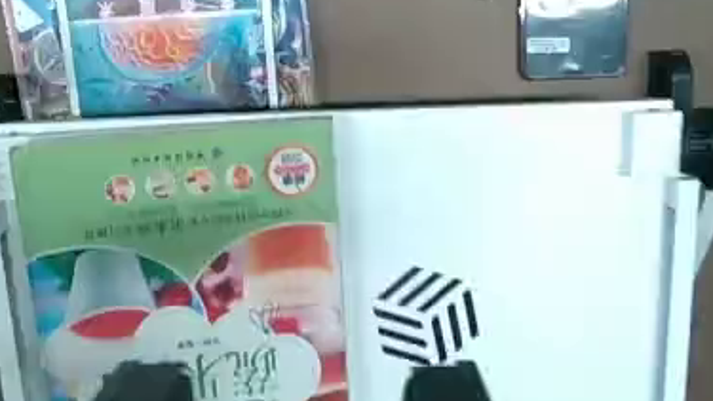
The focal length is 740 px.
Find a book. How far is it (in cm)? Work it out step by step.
Location: (177, 244)
Edges: (41, 339), (343, 307)
Size in pixels = √((343 - 41)² + (339 - 307)²) = 304 px
True size ≈ 17.3 cm
Depth = focal length × true size / size in pixels = 740 × 17.3 / 304 = 42.1 cm
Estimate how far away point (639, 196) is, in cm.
42.6
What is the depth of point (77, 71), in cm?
49.0
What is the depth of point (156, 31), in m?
0.50
